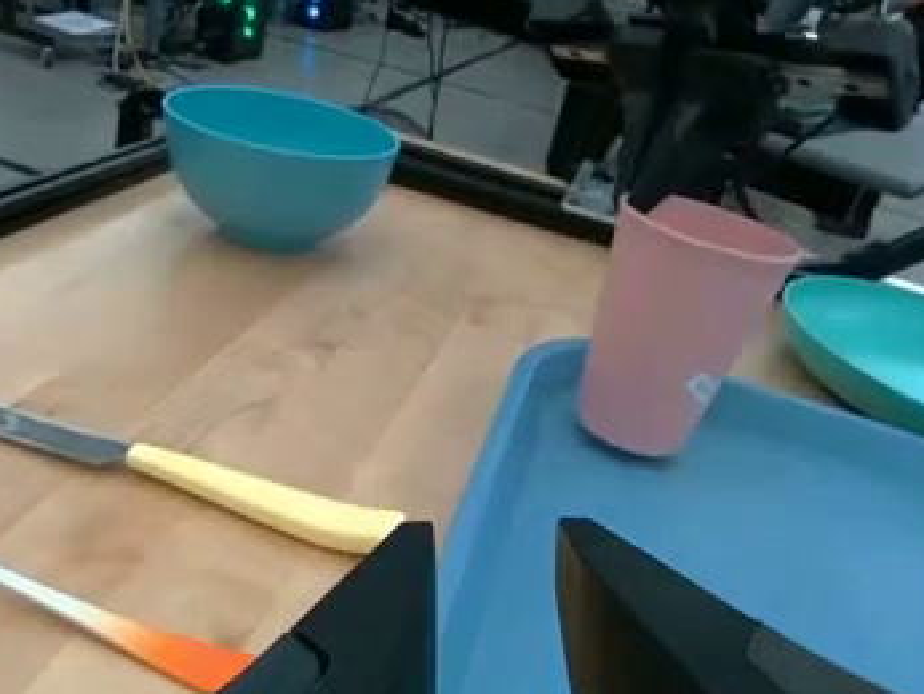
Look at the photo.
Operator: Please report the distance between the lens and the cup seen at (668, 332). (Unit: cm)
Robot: 38.2 cm.
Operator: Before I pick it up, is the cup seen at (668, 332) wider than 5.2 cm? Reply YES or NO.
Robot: YES.
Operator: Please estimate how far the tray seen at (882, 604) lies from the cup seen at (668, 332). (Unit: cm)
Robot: 14.8 cm.
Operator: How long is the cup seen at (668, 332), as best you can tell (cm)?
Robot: 12.2 cm.
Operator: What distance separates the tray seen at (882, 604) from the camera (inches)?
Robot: 14.5 in.
